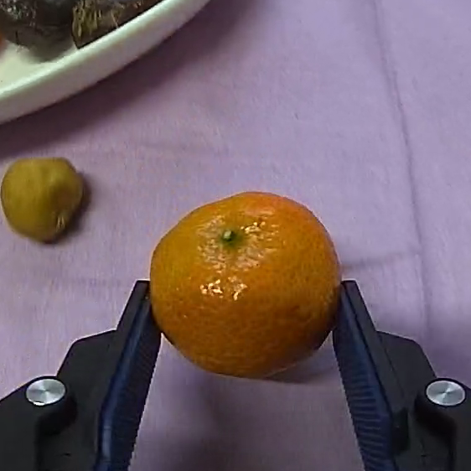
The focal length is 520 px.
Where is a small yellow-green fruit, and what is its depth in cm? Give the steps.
Pixel: (40, 198)
Opposite edges: (43, 157), (43, 243)
Apparent span = 243 − 157 = 86 px
Real span ≈ 2.7 cm
Distance from the camera = focal length × real span ÷ apparent span = 520 × 2.7 ÷ 86 = 16.3 cm
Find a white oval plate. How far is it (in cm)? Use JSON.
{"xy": [11, 114], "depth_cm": 17.0}
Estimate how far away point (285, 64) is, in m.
0.194
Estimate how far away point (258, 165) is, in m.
0.170
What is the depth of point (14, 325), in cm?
14.6
